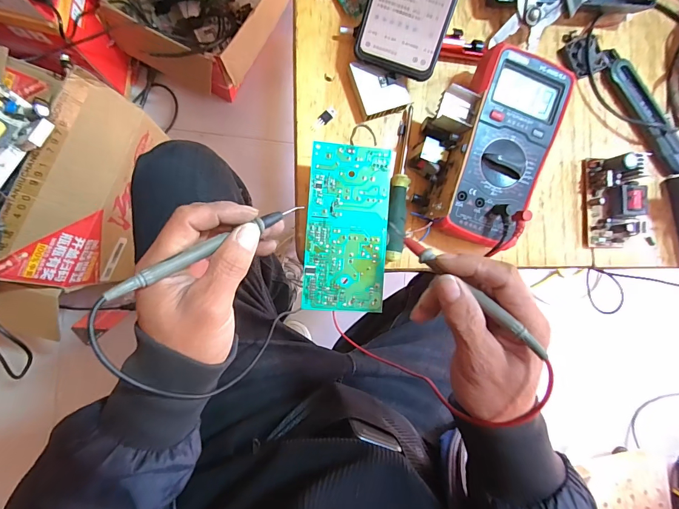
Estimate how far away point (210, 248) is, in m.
0.249
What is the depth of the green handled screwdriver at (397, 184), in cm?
35.9
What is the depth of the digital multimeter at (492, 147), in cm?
35.7
